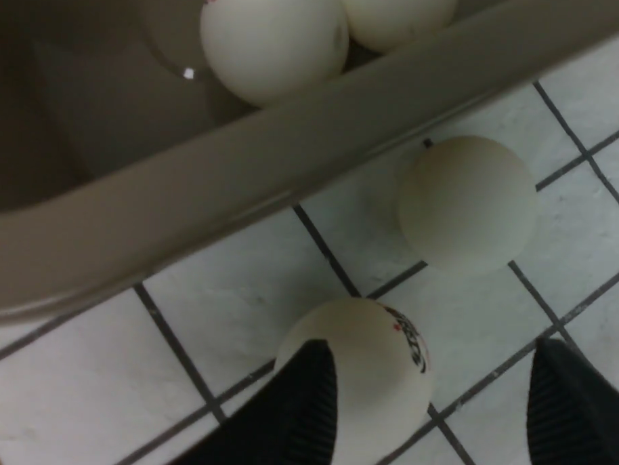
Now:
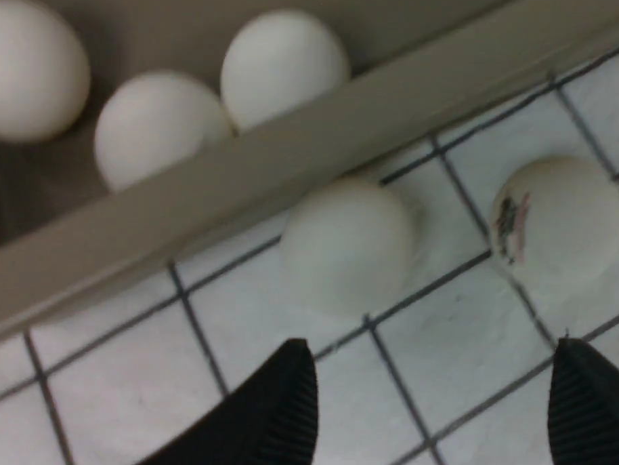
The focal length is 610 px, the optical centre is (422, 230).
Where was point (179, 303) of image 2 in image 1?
[290, 209]
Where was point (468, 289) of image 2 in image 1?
[566, 194]
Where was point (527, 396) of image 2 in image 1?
out of view
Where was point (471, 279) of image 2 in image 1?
[567, 185]
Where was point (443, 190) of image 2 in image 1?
[533, 100]
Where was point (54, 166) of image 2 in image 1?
[125, 58]
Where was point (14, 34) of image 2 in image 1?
out of view
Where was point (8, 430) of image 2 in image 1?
[113, 350]
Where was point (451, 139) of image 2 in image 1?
hidden
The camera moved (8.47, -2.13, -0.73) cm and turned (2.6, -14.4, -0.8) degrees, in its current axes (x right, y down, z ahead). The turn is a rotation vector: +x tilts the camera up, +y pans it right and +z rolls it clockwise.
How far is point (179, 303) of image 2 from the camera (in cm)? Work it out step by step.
Same point in image 1: (290, 209)
Lens distortion: small
Without the rotation = (290, 209) rotated by (-2.6, 14.4, 0.8) degrees = (445, 236)
Disparity in x = 445 - 179 = 266 px
Pixels from centre = 445 - 422 = 23 px
Depth = (focal length · move right - pixels from centre · move ahead) / disparity = (610 · 8.47 - 23 · (-0.73)) / 266 = (5166.7 - (-16.79)) / 266 = 5183.49 / 266 = 19.5 cm
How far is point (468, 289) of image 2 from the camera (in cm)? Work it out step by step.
Same point in image 1: (566, 194)
Lens distortion: small
Without the rotation = (566, 194) rotated by (-2.6, 14.4, 0.8) degrees = (742, 223)
Disparity in x = 742 - 468 = 274 px
Pixels from centre = 742 - 422 = 320 px
Depth = (focal length · move right - pixels from centre · move ahead) / disparity = (610 · 8.47 - 320 · (-0.73)) / 274 = (5166.7 - (-233.6)) / 274 = 5400.3 / 274 = 19.7 cm
